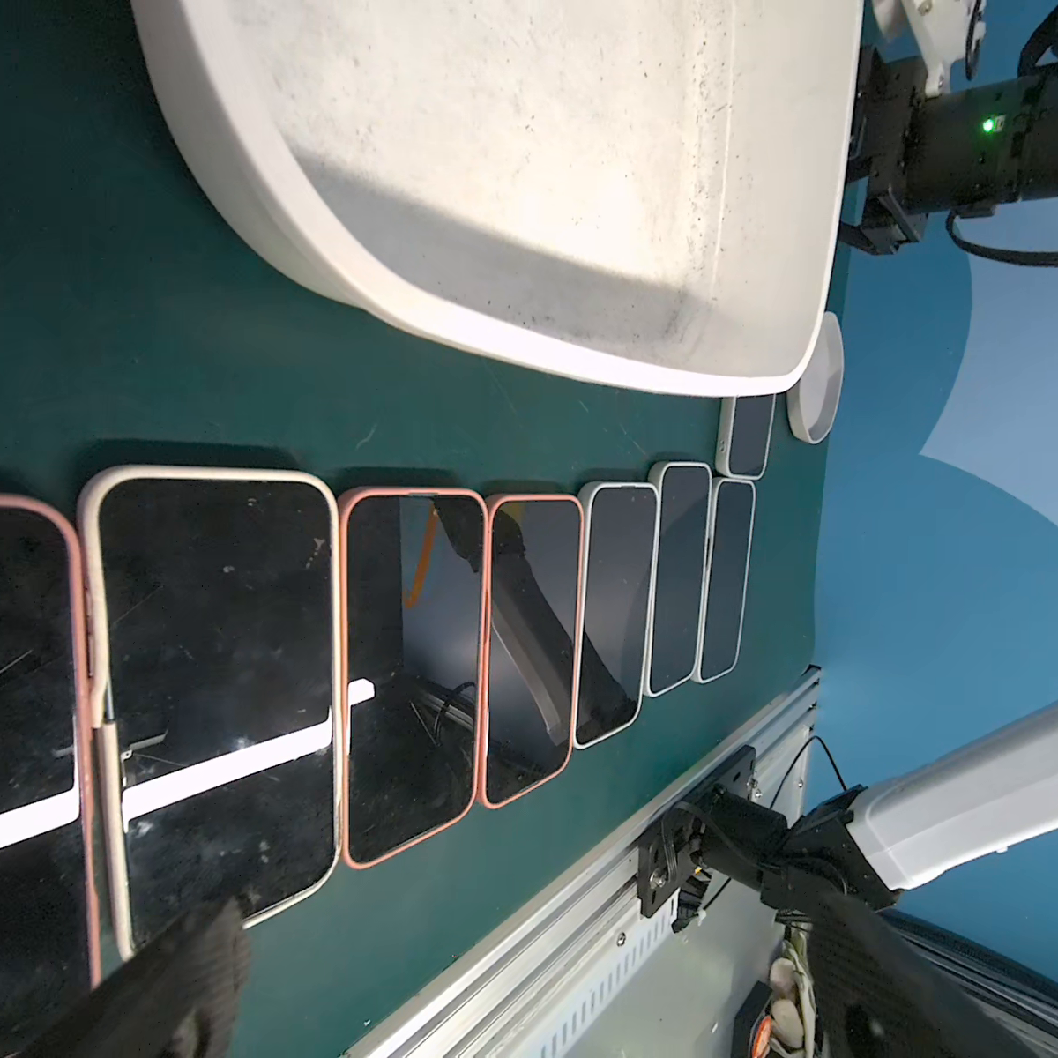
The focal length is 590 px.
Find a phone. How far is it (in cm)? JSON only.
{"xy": [214, 548], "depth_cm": 18.8}
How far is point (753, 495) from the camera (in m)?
0.502
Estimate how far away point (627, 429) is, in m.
0.359
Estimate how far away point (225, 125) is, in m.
0.120
